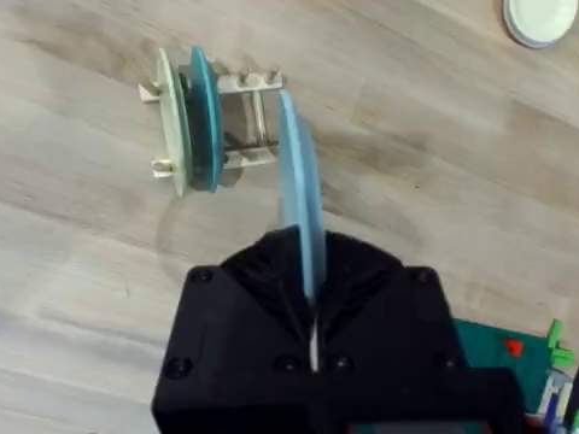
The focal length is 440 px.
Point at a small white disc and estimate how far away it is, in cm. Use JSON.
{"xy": [542, 18], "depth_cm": 45.0}
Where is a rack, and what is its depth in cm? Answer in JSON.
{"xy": [234, 118], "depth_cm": 41.7}
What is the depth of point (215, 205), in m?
0.422
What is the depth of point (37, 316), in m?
0.402
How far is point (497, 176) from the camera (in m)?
0.479
